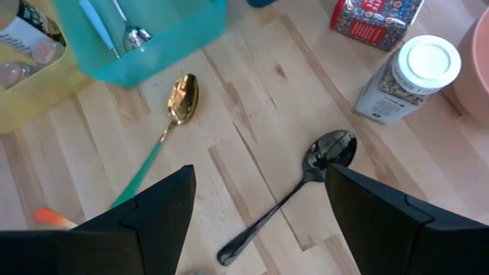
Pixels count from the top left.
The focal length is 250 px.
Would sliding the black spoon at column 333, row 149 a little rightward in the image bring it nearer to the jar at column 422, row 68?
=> yes
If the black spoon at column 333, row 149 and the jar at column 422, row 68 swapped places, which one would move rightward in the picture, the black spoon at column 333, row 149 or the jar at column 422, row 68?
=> the black spoon
